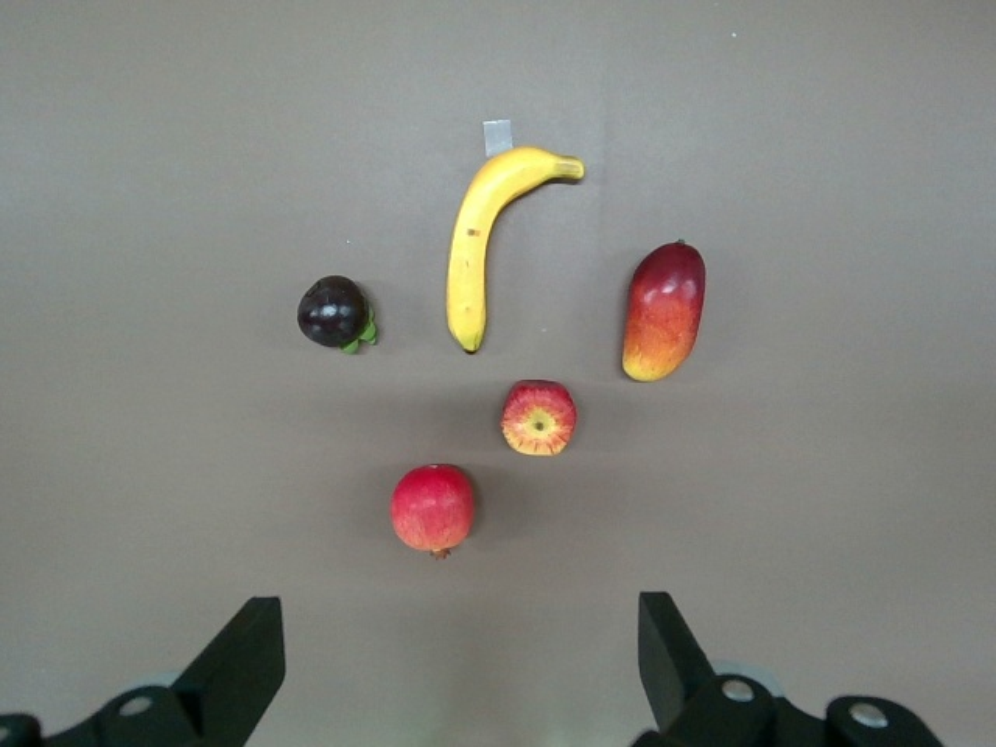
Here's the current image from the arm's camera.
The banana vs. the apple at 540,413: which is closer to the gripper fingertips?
The apple
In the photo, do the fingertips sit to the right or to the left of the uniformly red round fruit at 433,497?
Right
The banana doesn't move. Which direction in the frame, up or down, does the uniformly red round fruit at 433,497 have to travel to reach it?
Up
